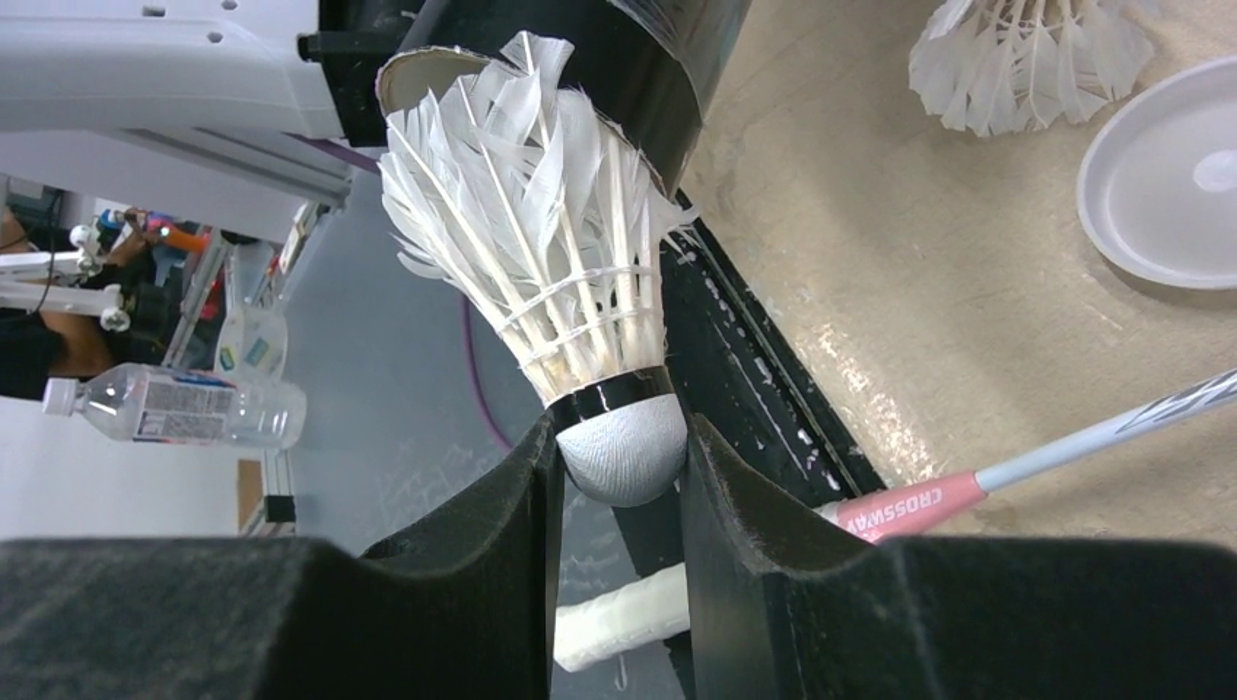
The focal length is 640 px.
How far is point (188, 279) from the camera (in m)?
1.32
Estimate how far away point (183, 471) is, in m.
2.40
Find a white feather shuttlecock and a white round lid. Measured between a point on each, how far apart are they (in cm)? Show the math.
White feather shuttlecock: pixel (1020, 61), depth ≈ 21.9 cm
White round lid: pixel (1157, 178), depth ≈ 18.9 cm
Gap in the image plane ≈ 5.4 cm
Depth gap = 21.9 - 18.9 = 3.0 cm
Total distance = √(gap in the image plane² + depth gap²) = √(5.4² + 3.0²) = 6.2 cm
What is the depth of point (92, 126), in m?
0.30
